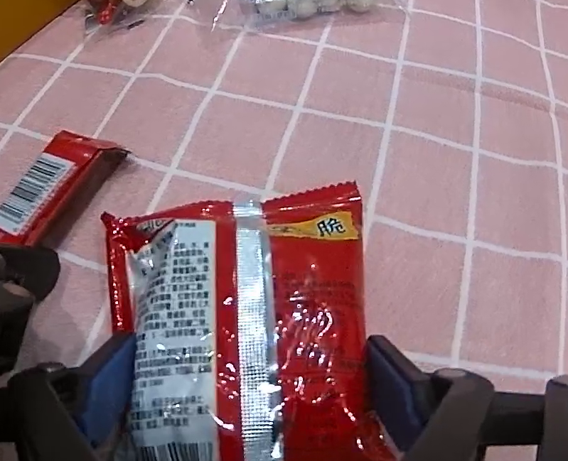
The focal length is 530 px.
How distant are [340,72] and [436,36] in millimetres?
61

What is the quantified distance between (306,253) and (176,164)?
82mm

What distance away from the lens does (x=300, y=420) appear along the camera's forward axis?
121 mm

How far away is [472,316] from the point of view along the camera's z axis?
17.2cm

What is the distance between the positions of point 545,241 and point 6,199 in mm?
203

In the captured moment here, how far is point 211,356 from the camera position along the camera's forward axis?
0.125m

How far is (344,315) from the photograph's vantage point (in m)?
0.137

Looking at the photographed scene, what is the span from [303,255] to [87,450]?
88mm

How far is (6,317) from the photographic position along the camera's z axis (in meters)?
0.094

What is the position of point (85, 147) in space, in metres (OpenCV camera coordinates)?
(-0.074, -0.031, 0.189)

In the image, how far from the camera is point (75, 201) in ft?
0.627

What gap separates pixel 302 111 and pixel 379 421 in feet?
0.452

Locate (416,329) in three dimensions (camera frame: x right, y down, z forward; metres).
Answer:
(0.044, 0.033, 0.170)

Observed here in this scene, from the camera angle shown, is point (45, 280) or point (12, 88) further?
point (12, 88)

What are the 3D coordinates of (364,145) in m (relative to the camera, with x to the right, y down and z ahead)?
(0.032, -0.034, 0.211)

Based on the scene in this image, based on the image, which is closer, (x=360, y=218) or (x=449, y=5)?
(x=360, y=218)

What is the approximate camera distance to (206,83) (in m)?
0.228

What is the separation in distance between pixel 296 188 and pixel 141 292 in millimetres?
77

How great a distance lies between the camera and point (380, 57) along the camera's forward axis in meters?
0.241

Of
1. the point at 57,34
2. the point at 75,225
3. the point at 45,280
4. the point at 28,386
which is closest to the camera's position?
the point at 28,386

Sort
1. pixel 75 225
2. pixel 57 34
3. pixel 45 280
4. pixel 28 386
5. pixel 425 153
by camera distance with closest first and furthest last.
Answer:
pixel 28 386 → pixel 45 280 → pixel 75 225 → pixel 425 153 → pixel 57 34

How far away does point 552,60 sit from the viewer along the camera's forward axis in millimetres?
249

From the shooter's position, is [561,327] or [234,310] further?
[561,327]
